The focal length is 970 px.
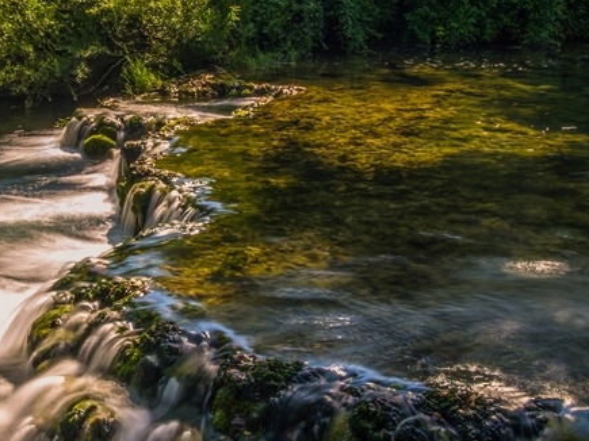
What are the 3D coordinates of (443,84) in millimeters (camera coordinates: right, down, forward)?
(2359, -2194, 16070)

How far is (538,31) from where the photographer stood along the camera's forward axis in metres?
21.0

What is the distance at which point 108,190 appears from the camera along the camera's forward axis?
11.2 meters

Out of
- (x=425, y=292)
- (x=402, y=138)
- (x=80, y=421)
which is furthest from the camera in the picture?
(x=402, y=138)

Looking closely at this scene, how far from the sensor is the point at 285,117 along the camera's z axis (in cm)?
1303

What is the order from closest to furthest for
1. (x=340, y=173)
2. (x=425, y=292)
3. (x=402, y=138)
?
(x=425, y=292)
(x=340, y=173)
(x=402, y=138)

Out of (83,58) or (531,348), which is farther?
(83,58)

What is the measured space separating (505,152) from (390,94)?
4.12 m

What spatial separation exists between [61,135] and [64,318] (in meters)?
7.60

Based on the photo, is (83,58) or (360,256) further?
(83,58)

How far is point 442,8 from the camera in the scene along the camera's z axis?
68.9 ft

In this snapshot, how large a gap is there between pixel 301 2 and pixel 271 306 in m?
13.5

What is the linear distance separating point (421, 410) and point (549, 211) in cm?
415

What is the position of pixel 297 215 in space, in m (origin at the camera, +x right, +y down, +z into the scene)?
(0.01, -0.04, 8.54)

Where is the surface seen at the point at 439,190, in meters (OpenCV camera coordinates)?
(1.36, -0.29, 9.52)

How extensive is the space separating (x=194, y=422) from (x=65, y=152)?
830 centimetres

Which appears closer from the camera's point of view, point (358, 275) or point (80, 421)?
point (80, 421)

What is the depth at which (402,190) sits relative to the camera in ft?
31.1

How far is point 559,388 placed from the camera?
18.3ft

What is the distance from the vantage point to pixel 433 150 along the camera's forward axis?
36.5ft

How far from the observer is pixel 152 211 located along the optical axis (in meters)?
9.20

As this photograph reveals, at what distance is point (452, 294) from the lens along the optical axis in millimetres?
6893

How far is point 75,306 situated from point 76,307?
3 centimetres
